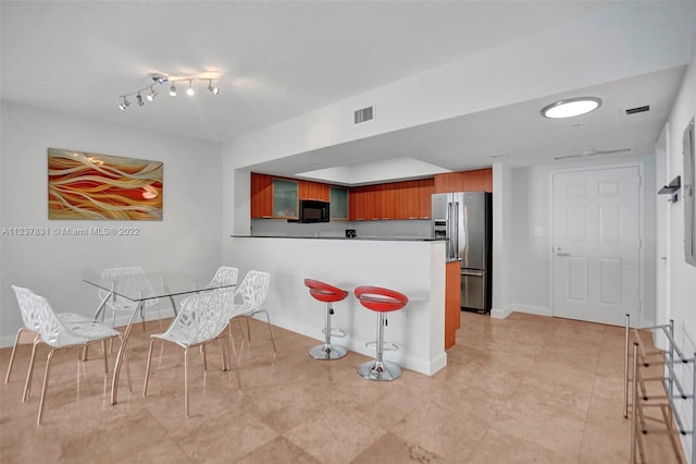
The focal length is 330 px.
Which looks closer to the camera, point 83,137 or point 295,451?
point 295,451

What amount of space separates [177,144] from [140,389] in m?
3.34

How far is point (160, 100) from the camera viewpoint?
344 centimetres

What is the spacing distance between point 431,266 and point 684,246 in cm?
158

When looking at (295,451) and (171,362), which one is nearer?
(295,451)

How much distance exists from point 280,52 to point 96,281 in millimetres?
2800

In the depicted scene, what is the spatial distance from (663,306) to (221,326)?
160 inches

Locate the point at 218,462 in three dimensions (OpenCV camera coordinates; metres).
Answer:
(-0.68, 1.20, 1.75)

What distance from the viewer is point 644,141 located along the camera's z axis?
344 centimetres

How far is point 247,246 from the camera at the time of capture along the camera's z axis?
4691mm

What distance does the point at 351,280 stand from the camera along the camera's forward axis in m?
3.42

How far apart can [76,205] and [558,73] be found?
4895mm

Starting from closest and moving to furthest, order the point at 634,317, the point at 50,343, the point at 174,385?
1. the point at 50,343
2. the point at 174,385
3. the point at 634,317

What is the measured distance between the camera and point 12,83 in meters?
3.04

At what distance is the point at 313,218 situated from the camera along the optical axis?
612 cm

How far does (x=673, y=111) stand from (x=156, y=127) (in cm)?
525

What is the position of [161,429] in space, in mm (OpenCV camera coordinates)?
(-1135, 1202, 2037)

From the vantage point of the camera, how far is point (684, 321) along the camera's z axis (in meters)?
2.03

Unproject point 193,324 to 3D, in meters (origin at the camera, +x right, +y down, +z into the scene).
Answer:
(-1.07, 0.64, 2.32)

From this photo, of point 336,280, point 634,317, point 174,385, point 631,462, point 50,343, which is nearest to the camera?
point 631,462

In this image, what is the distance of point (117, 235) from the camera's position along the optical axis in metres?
4.19

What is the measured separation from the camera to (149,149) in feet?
14.5

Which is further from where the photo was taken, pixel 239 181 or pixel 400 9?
pixel 239 181
